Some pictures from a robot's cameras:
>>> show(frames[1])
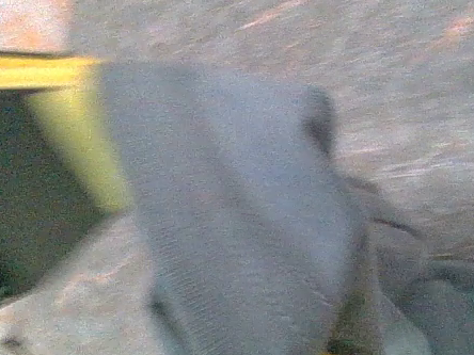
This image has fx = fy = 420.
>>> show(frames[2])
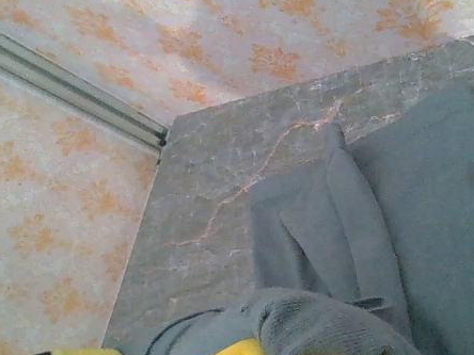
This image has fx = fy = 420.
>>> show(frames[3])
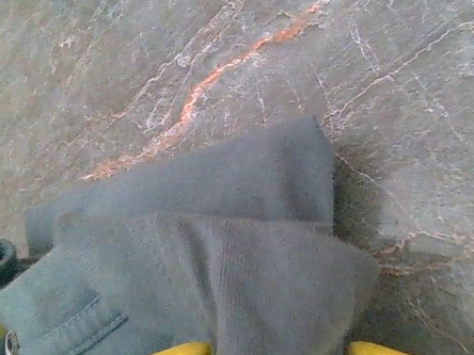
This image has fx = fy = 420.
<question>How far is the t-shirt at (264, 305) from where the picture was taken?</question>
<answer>The camera is 87 mm from the t-shirt at (264, 305).</answer>
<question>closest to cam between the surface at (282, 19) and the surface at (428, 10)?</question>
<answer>Pretty sure it's the surface at (428, 10).</answer>
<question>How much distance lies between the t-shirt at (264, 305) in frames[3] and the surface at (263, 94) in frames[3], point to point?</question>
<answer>roughly 103 mm</answer>
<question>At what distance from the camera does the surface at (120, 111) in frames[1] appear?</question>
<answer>102 mm or so.</answer>
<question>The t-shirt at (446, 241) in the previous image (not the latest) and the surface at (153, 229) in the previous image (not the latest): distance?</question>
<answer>356 mm or so.</answer>
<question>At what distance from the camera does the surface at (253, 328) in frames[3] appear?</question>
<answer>The surface at (253, 328) in frames[3] sits about 84 mm away.</answer>
